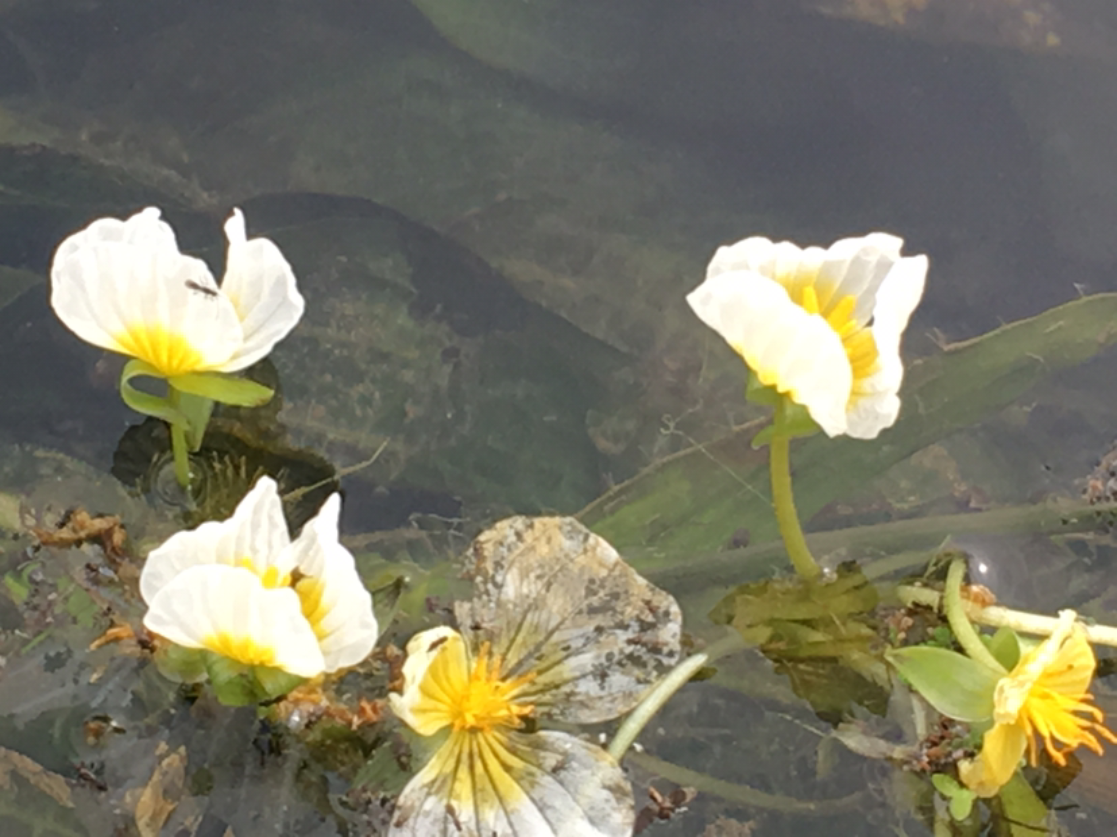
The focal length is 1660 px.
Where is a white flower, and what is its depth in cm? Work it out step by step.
Location: (174, 296)
Opposite edges: (50, 274), (301, 315)
Size in the image = sqrt((301 - 50)**2 + (315 - 274)**2) = 254 px
True size ~ 4.0 cm
Distance = focal length * true size / size in the image = 1660 * 4.0 / 254 = 26.1 cm
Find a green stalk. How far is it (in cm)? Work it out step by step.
Location: (787, 500)
Opposite edges: (776, 402), (803, 578)
Size in the image = sqrt((803 - 776)**2 + (578 - 402)**2) = 178 px
True size ~ 3.1 cm
Distance = focal length * true size / size in the image = 1660 * 3.1 / 178 = 28.9 cm
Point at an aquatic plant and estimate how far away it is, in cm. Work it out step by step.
Location: (814, 340)
Opposite edges: (808, 575), (816, 249)
Size in the image = sqrt((816 - 808)**2 + (575 - 249)**2) = 326 px
True size ~ 5.1 cm
Distance = focal length * true size / size in the image = 1660 * 5.1 / 326 = 26.0 cm
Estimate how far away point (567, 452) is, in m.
0.315
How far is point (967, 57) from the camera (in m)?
0.351
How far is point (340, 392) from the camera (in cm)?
31.5
